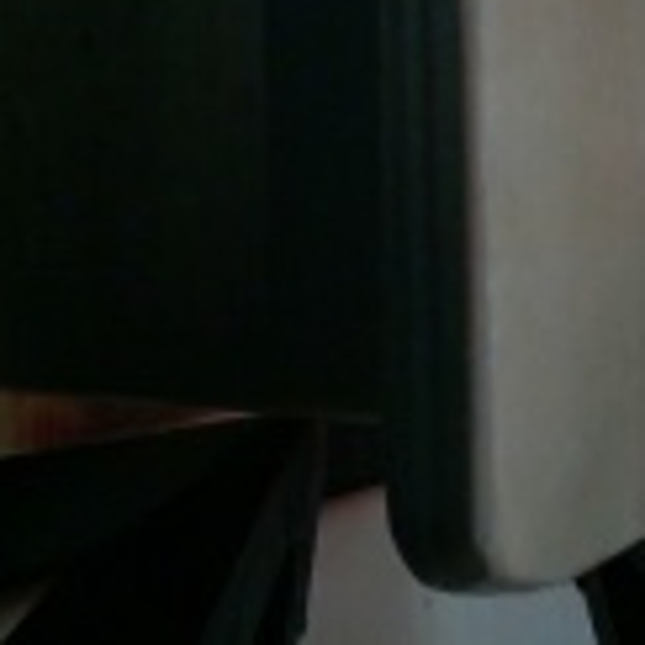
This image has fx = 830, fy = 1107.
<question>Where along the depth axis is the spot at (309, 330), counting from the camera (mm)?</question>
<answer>Approximately 71 mm.</answer>
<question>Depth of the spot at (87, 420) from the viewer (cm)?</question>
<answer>Approximately 14.1 cm.</answer>
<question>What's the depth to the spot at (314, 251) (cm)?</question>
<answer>Approximately 7.0 cm.</answer>
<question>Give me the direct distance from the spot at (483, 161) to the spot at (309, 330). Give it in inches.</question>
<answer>Approximately 0.9 in.</answer>
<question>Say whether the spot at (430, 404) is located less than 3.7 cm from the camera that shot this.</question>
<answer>No.</answer>
